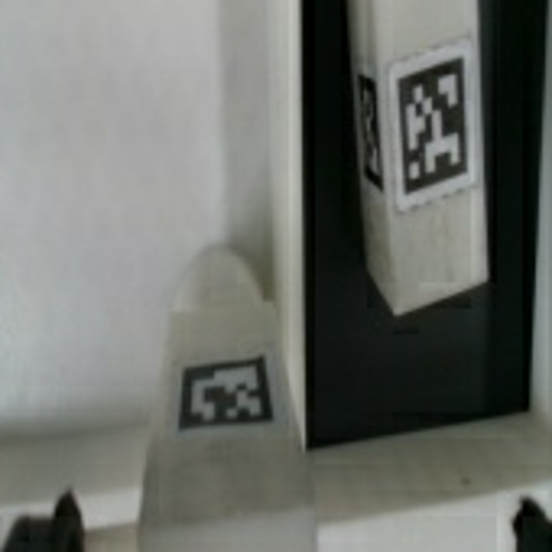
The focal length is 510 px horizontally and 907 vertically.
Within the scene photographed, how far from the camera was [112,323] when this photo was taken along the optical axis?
0.174 meters

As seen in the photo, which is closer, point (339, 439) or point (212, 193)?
point (212, 193)

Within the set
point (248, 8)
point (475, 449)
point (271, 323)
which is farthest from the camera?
point (475, 449)

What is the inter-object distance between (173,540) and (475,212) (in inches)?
4.49

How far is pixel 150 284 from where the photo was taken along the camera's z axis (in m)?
0.174

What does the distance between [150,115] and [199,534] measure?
10.0 cm

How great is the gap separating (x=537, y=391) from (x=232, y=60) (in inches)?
5.37

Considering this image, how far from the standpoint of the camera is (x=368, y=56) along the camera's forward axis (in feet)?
0.517

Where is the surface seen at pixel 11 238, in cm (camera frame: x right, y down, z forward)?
(-8.6, -0.7, 16.6)

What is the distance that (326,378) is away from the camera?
19.4 cm

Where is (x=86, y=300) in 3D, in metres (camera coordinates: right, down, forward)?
(-0.064, 0.005, 0.172)

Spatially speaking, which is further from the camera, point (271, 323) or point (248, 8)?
point (248, 8)

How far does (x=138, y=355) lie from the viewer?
0.581 ft

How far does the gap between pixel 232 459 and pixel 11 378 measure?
109 mm

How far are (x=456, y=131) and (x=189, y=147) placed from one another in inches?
3.30

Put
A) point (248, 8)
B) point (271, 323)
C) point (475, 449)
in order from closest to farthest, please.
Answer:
point (271, 323), point (248, 8), point (475, 449)

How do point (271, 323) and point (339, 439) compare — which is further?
point (339, 439)

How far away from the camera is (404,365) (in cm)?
19.7

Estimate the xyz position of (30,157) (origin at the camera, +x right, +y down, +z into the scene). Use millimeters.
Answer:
(-78, -21, 163)

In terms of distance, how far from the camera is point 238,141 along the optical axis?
17.1 cm

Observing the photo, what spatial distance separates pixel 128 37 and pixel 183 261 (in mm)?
44

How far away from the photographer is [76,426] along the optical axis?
178mm

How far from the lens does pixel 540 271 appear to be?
0.194 m
